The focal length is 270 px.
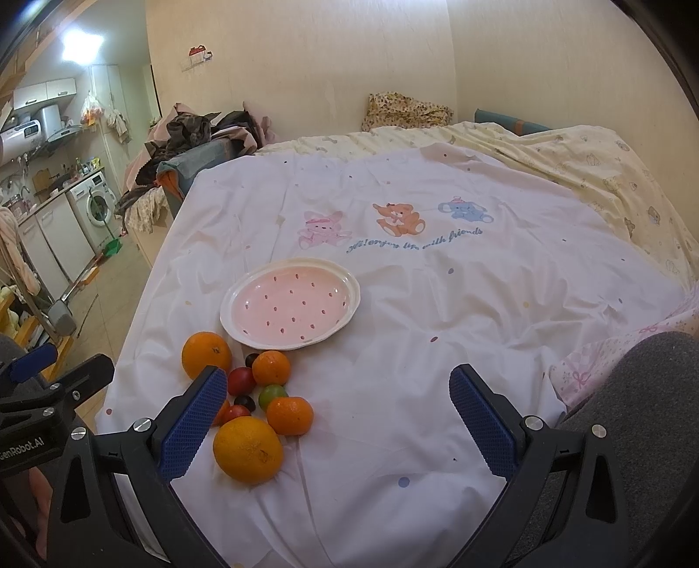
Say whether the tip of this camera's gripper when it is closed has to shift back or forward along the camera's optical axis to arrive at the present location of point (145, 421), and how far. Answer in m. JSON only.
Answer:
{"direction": "back", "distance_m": 0.065}

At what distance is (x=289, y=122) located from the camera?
144.9cm

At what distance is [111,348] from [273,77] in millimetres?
1813

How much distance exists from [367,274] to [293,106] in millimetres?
1529

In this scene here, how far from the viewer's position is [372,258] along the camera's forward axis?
436 millimetres

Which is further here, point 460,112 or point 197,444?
point 460,112

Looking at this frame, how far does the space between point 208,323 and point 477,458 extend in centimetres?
37.0

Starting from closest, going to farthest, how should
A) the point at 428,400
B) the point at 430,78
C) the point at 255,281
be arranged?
1. the point at 428,400
2. the point at 255,281
3. the point at 430,78

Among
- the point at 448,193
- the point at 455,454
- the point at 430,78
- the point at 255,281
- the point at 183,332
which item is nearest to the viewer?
the point at 455,454

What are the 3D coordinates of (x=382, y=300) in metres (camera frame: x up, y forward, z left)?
(-0.013, 0.364, -0.058)

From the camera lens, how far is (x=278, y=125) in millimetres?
1445

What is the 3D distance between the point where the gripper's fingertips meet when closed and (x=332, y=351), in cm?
19.0

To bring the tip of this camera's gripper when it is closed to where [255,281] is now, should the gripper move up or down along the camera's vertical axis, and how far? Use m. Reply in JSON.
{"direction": "up", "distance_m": 0.052}

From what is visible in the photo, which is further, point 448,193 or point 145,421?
point 448,193

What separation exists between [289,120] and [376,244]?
1444 millimetres

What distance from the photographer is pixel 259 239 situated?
0.528m

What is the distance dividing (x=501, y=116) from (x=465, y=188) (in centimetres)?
94.4

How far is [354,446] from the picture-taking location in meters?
0.209

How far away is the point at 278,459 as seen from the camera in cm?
19.3

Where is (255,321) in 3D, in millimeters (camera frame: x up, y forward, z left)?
(-44, 369, 119)

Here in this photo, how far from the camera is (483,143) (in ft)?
2.903

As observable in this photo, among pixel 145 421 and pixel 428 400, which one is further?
pixel 428 400

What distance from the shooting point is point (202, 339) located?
11.07 inches

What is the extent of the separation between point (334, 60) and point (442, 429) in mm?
1883

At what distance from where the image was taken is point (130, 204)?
74.3 cm

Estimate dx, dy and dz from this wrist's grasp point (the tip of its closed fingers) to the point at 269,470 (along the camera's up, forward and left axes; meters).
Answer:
(-0.112, 0.053, 0.059)

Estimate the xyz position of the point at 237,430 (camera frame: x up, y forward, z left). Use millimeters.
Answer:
(-117, 193, 85)
